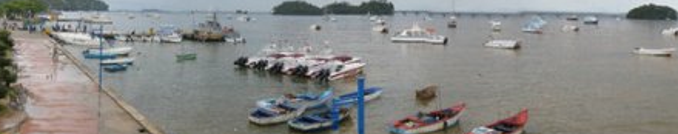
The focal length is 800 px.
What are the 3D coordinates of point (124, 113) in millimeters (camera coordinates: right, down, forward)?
(-11519, 2459, 41685)

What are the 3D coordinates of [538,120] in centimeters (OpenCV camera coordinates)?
(1115, 304, 4705)

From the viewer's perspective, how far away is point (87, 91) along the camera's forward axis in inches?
1966

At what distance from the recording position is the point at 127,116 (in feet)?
133

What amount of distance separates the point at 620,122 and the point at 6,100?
3405 cm

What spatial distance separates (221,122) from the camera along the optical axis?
43.3 meters

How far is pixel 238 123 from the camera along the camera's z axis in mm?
42901

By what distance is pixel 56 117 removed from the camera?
37550 mm

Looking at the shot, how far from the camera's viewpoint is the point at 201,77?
67.9 meters

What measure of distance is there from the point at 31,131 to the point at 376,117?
67.9ft

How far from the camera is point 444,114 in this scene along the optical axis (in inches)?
1680

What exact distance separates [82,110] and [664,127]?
31701 mm

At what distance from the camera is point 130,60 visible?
246 feet

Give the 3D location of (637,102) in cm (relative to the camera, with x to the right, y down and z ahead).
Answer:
(1999, 237, 5691)

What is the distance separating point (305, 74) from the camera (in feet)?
228

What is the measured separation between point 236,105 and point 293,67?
21446mm
